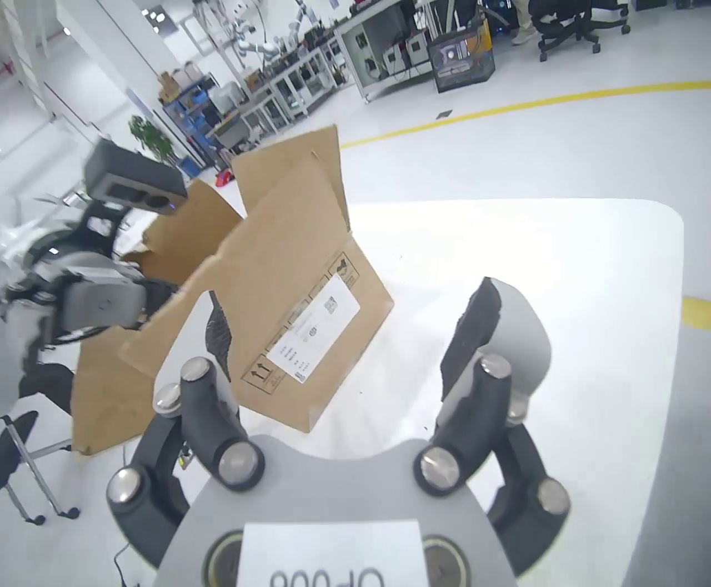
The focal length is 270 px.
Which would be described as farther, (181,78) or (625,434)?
(181,78)

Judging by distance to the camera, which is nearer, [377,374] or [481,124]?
[377,374]

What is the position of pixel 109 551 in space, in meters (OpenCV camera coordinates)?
(-1.076, 1.222, 1.087)

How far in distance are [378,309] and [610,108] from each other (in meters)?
1.943

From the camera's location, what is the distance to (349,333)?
0.375m

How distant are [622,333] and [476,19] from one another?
306.1 cm

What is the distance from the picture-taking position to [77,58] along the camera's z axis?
4.540 m

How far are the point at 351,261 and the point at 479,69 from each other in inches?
111.70

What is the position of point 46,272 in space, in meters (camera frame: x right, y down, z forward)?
(-0.204, -0.010, 0.172)

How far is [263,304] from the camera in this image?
271 millimetres

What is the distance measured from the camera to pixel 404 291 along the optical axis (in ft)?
1.444

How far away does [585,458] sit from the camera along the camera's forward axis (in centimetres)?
21.7

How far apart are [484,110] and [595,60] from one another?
79.9cm

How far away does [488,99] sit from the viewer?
1.959 meters

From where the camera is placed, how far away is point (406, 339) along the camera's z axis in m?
0.384

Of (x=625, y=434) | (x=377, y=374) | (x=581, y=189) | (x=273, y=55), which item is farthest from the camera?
(x=273, y=55)

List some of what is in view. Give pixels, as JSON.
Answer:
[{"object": "box", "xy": [289, 267]}]

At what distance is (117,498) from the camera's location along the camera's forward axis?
62mm
